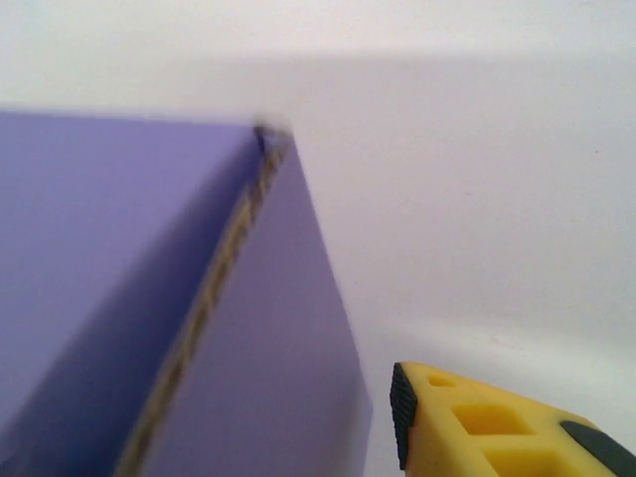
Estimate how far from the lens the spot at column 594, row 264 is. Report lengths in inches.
7.1 in
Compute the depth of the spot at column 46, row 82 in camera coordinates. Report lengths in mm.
365 mm
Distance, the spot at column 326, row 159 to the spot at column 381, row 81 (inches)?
2.4 in
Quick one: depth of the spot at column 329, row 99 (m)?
0.255 m
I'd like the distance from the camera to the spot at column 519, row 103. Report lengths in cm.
21.4 cm
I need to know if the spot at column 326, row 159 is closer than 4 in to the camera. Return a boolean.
false
